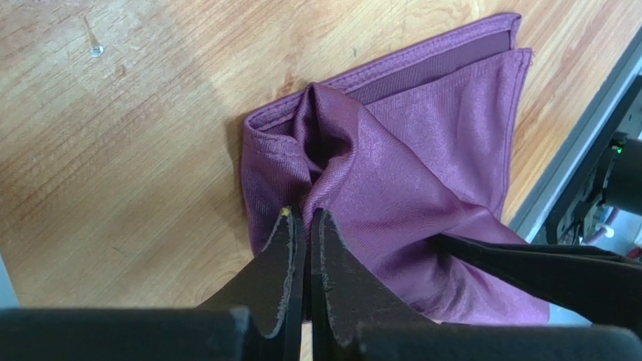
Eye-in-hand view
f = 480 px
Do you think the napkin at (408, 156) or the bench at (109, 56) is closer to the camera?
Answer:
The bench.
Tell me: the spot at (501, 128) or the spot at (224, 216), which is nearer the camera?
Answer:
The spot at (224, 216).
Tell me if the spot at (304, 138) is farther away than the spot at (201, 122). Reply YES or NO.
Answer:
YES.
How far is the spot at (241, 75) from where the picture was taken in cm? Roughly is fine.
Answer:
14 cm.
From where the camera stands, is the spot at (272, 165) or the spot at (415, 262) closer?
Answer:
The spot at (272, 165).
